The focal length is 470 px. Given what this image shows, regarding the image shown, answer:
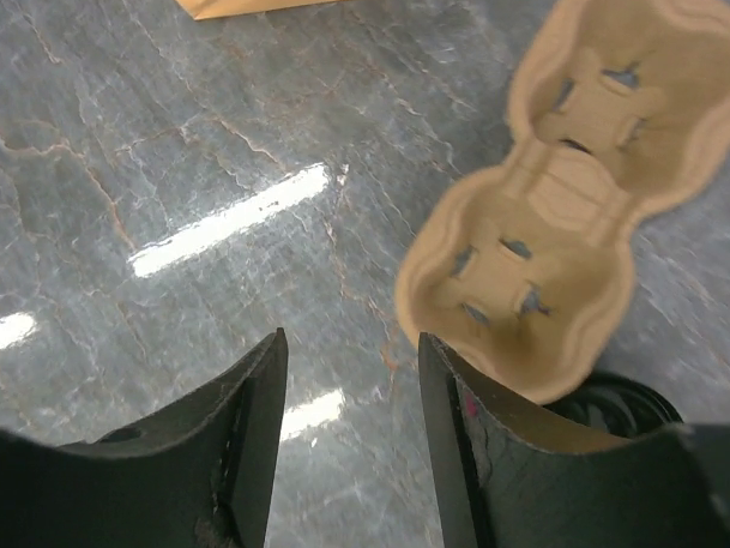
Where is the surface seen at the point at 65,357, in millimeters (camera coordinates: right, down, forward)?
(-188, 53, 288)

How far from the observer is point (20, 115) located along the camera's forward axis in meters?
0.283

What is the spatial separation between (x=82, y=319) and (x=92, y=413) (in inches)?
2.33

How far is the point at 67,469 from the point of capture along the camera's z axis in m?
0.041

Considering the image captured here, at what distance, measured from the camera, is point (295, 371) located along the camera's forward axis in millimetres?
281

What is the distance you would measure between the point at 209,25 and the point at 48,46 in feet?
0.329

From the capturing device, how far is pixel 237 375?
10.6 cm

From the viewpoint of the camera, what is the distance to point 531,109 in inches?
9.34

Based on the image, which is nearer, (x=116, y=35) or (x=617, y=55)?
(x=617, y=55)

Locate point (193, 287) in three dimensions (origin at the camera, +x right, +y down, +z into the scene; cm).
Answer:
(-10.4, 0.8, 28.2)

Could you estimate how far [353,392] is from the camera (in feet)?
0.916

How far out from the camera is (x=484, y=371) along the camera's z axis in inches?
9.11

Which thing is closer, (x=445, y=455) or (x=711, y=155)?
(x=445, y=455)

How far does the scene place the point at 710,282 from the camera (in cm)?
26.6

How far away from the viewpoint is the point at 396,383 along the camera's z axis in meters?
0.278

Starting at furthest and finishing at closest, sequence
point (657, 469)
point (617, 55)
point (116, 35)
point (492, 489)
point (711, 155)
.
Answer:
point (116, 35) > point (617, 55) > point (711, 155) > point (492, 489) > point (657, 469)

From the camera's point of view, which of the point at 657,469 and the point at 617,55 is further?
the point at 617,55

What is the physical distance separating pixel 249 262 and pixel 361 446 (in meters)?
0.129

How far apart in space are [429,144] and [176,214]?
0.510 feet

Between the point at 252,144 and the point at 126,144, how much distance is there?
78mm

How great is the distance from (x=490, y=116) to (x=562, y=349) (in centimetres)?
13.5

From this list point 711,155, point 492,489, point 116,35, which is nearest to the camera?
point 492,489

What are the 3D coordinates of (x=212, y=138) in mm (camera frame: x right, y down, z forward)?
(-90, -80, 277)
